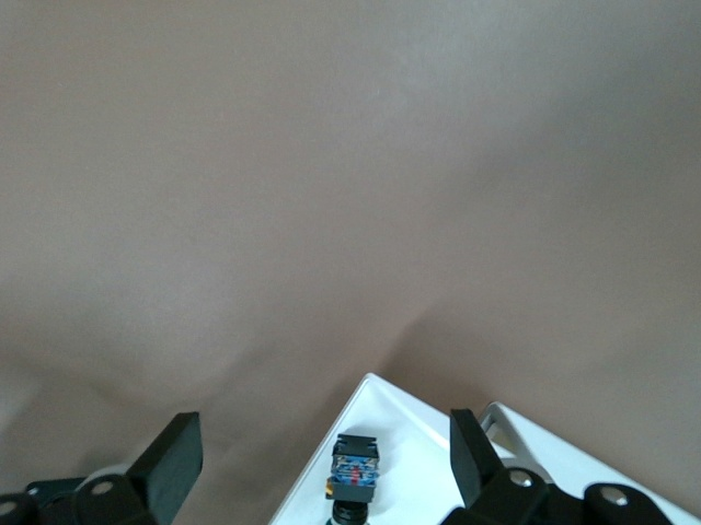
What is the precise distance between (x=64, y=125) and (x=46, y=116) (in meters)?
0.02

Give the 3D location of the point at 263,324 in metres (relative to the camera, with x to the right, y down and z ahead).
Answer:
(-0.087, 0.058, 0.411)

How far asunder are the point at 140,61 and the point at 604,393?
1.763ft

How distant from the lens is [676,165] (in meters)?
0.38

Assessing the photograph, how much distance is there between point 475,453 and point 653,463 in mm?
442

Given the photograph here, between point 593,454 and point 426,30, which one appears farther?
point 593,454

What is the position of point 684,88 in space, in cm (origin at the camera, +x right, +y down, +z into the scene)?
(29.1, -15.5, 36.9)

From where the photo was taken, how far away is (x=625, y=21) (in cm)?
36.0

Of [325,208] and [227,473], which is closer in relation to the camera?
[325,208]

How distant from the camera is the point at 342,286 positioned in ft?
1.32

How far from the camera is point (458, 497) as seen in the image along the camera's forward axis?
0.36 m

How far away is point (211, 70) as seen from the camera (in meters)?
0.37

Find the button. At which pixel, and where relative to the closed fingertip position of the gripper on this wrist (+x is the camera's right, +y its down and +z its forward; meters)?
[354,466], offset (0.012, 0.093, 0.154)

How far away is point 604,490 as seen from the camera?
9.7 cm

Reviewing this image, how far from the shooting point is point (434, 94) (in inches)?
14.67

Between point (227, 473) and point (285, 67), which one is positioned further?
point (227, 473)

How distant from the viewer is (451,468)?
0.15 m
